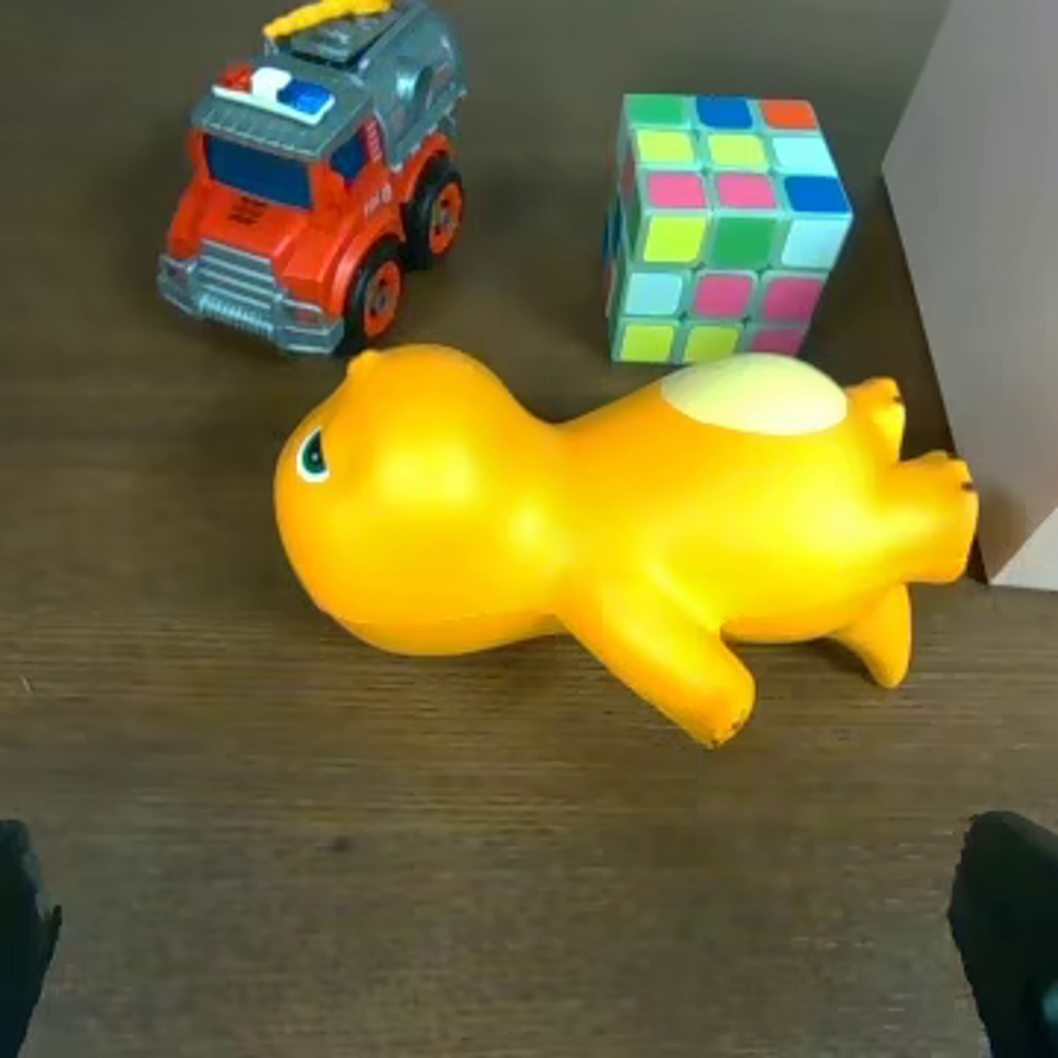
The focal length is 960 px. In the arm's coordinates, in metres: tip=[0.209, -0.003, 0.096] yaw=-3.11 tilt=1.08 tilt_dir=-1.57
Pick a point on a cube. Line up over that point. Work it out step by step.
Cube: at (727, 210)
Going straight down, the gripper lands at: (472, 1036)
Offset right in the image: about 0.059 m
Offset up in the image: about 0.183 m
Image right, in the arm's axes = (cos(yaw), sin(yaw)) = (cos(-3.11), sin(-3.11)) = (-1.000, -0.032)
Image up, in the arm's axes = (-sin(yaw), cos(yaw)) = (0.032, -1.000)
Move = offset right * image right + offset up * image up = 0.059 * (-1.000, -0.032) + 0.183 * (0.032, -1.000) = (-0.053, -0.185) m
Target = tip + move = (0.209, -0.003) + (-0.053, -0.185) = (0.156, -0.188) m
Length of the move = sqrt((-0.053)^2 + (-0.185)^2) = 0.192 m
Already lined up (within 0.02 m)? 0.192 >= 0.02, so no
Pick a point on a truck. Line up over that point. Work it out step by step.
Truck: at (321, 195)
Going straight down, the gripper lands at: (472, 1036)
Offset right in the image: about -0.046 m
Offset up in the image: about 0.187 m
Image right, in the arm's axes = (cos(yaw), sin(yaw)) = (cos(-3.11), sin(-3.11)) = (-1.000, -0.032)
Image up, in the arm's axes = (-sin(yaw), cos(yaw)) = (0.032, -1.000)
Move = offset right * image right + offset up * image up = -0.046 * (-1.000, -0.032) + 0.187 * (0.032, -1.000) = (0.052, -0.186) m
Target = tip + move = (0.209, -0.003) + (0.052, -0.186) = (0.261, -0.189) m
Length of the move = sqrt(0.052^2 + (-0.186)^2) = 0.193 m
Already lined up (within 0.02 m)? 0.193 >= 0.02, so no
